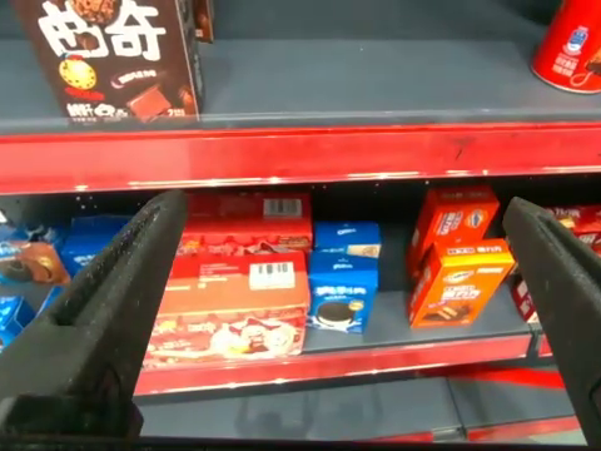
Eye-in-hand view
Prompt: How far does the surface at (x=403, y=159) lie from the point of view of this shot?
Response: 0.299 meters

Prompt: How far does the surface at (x=477, y=35) lie from the point of view of this shot?
Response: 0.404 meters

Prompt: How far does the surface at (x=271, y=274) lie from the point of view of this shot?
Response: 0.522 meters

Prompt: How far does the surface at (x=323, y=419) lie from the point of view of this shot?
Response: 0.959 meters

Prompt: How far does the surface at (x=170, y=89) lie from the point of view of this shot?
Response: 0.272 meters

Prompt: How far does the surface at (x=95, y=113) lie from the point of view of this shot?
Response: 0.282 meters

Prompt: How far back from the lens is the surface at (x=518, y=133)?
Response: 0.296 meters

Prompt: Estimate the distance that separates the surface at (x=518, y=133) and the surface at (x=271, y=274).
Response: 0.326 meters

